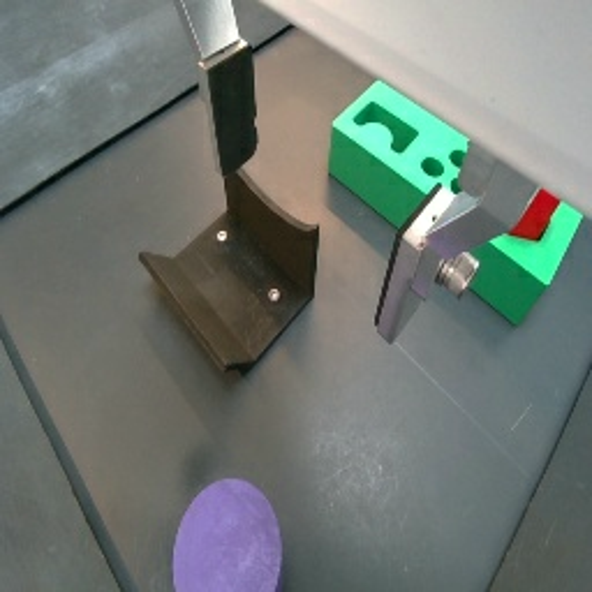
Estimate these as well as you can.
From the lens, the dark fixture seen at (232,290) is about 13.3 in away.
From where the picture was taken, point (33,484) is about 9.7 in away.
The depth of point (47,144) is 15.9 in.
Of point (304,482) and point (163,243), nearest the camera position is point (304,482).
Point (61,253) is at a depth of 14.4 in.
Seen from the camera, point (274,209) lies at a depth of 12.3 in.
